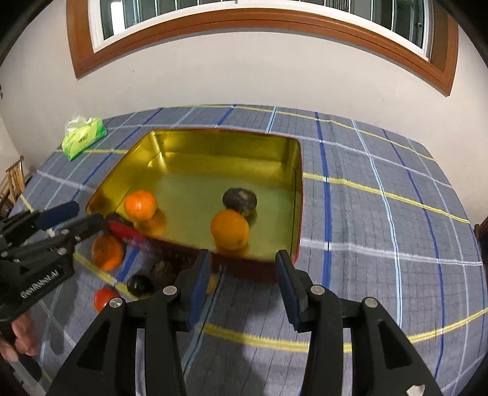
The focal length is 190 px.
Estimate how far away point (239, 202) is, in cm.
19.4
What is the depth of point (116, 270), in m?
0.170
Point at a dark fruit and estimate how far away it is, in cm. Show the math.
Location: (239, 199)
Edge pixels: (225, 192), (255, 208)
Size in pixels = √((255 − 225)² + (208 − 192)²) = 34 px
Real size ≈ 3.7 cm
Depth = focal length × real size / size in pixels = 190 × 3.7 / 34 = 20.7 cm
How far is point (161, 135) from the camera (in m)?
0.269
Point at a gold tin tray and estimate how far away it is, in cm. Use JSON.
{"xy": [188, 168], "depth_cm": 27.1}
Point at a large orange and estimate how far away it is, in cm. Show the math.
Location: (229, 228)
Edge pixels: (210, 230), (249, 230)
Size in pixels = 249 − 210 = 39 px
Real size ≈ 3.7 cm
Depth = focal length × real size / size in pixels = 190 × 3.7 / 39 = 18.0 cm
